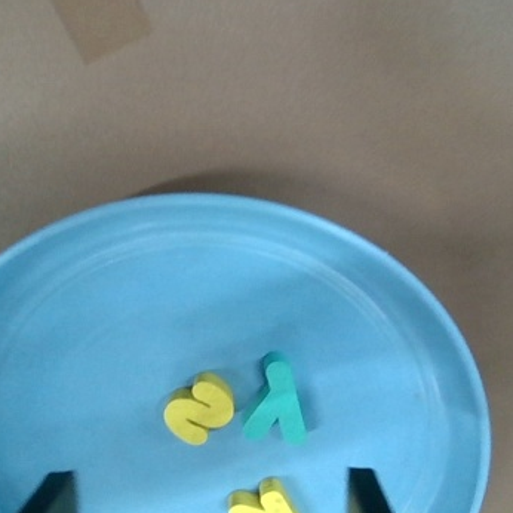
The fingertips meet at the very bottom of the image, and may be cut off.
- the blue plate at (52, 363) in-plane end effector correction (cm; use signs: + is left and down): [+5.8, -2.8]
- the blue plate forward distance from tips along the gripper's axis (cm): 3.7
